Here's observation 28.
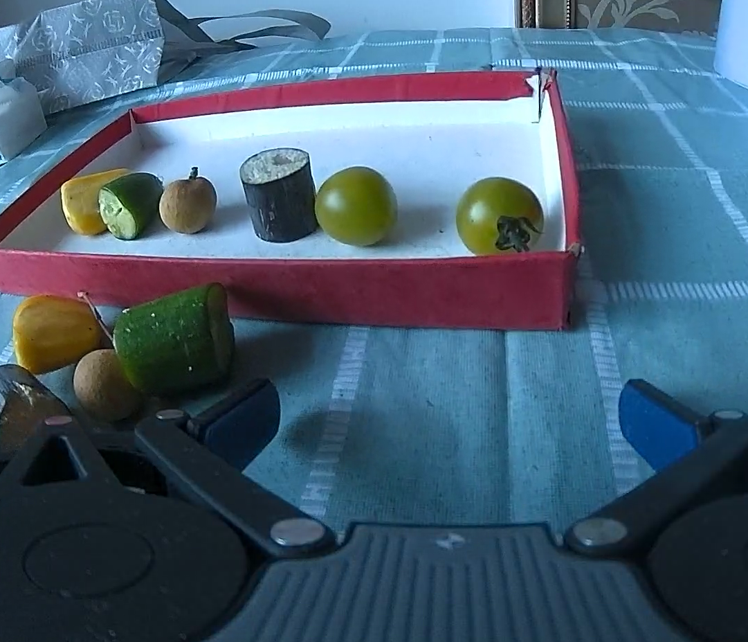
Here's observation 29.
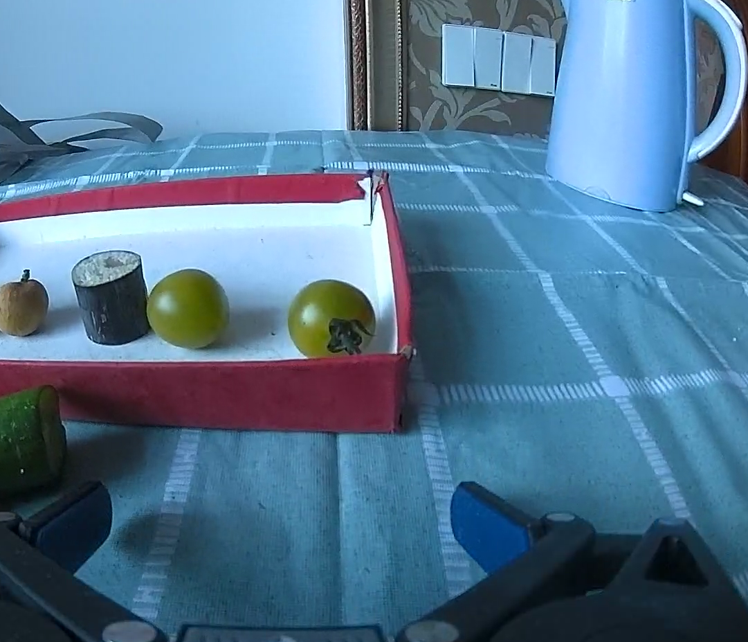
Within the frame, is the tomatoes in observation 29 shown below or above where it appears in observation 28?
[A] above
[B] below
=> [B]
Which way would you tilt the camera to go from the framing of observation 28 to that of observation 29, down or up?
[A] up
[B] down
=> [A]
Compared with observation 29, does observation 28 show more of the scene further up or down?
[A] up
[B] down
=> [B]
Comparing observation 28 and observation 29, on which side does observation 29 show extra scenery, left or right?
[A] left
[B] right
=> [B]
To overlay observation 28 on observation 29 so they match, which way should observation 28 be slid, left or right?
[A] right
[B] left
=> [B]
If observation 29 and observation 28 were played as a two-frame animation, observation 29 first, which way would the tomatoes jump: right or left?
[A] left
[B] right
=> [B]
